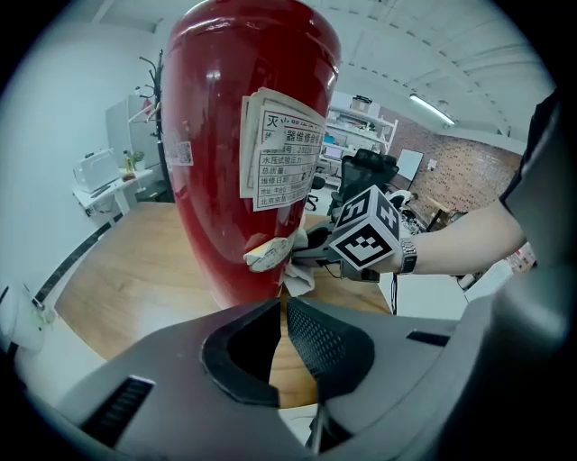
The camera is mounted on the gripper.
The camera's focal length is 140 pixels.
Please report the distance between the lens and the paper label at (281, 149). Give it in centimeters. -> 6.4 centimeters
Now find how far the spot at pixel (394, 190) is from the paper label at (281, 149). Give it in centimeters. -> 437.9 centimeters
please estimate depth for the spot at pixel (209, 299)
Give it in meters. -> 0.257 meters
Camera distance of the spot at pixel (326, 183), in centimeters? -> 315.0 centimeters
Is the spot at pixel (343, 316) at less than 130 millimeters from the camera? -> yes
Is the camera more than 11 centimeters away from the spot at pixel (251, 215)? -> no
